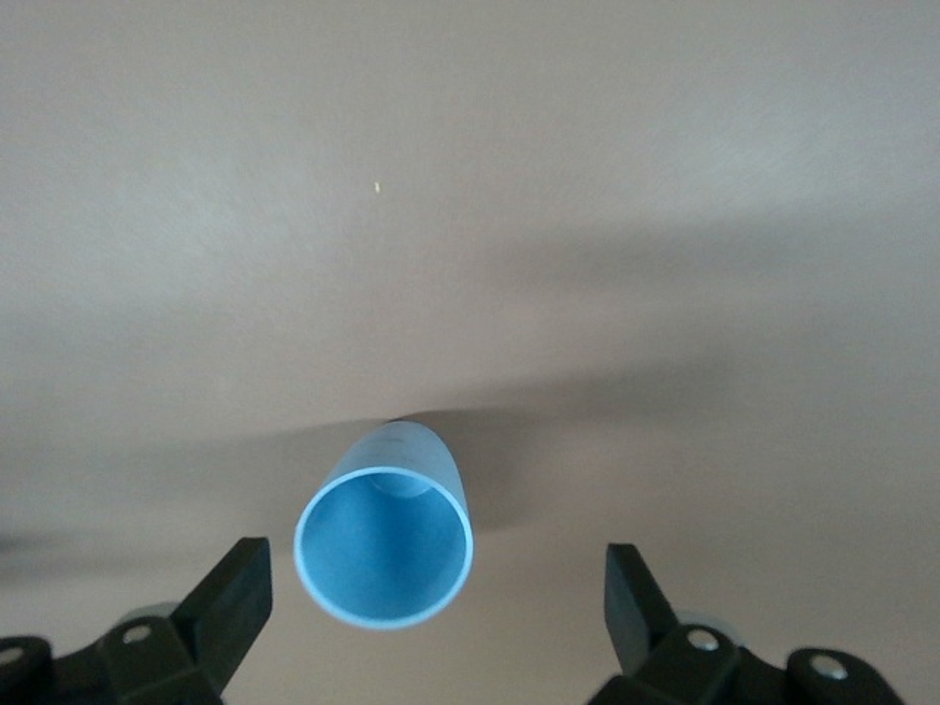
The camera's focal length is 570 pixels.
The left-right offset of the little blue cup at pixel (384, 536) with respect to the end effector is 4.1 centimetres to the left.
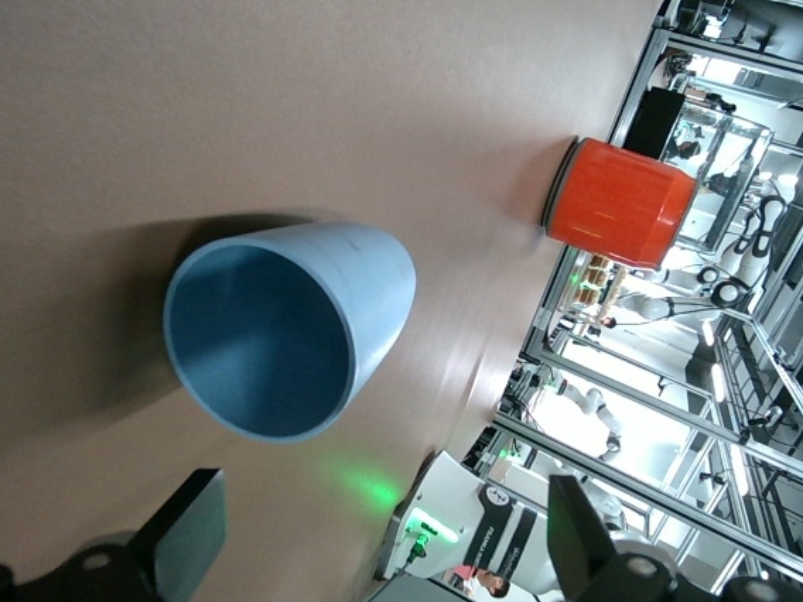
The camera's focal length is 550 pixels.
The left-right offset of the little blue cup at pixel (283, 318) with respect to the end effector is 5.5 centimetres to the left.
